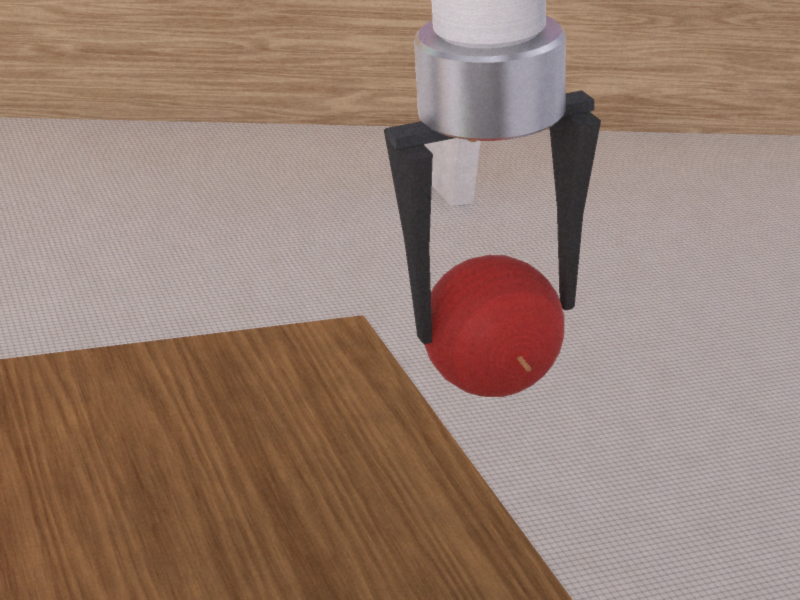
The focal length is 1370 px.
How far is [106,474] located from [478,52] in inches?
23.27

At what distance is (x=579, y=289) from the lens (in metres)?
2.985

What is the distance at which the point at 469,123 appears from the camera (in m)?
0.571

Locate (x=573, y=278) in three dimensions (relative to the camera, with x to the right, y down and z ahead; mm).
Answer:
(83, -10, 652)

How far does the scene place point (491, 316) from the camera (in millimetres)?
629

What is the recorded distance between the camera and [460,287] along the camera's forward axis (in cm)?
63.9

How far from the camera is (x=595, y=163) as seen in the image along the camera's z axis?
3633mm

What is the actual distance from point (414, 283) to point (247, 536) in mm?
422

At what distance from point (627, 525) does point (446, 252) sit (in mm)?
999

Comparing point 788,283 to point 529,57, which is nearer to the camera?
point 529,57

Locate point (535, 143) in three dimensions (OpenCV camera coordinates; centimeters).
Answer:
(36.8, -42.5, 372.3)

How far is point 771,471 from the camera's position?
2.429 meters

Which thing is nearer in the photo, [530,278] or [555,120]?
[555,120]

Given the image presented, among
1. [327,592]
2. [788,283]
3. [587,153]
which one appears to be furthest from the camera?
[788,283]

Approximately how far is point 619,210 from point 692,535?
128.4 cm

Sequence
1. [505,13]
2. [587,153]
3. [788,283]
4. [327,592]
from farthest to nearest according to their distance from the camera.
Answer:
[788,283], [327,592], [587,153], [505,13]

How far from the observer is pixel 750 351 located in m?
2.806

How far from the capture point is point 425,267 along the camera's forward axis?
2.030ft

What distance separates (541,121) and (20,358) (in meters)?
0.722

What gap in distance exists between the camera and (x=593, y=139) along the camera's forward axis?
1.986 ft

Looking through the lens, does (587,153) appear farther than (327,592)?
No

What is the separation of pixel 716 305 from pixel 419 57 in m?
2.493

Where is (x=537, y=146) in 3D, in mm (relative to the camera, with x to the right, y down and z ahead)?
(372, -415, 3705)
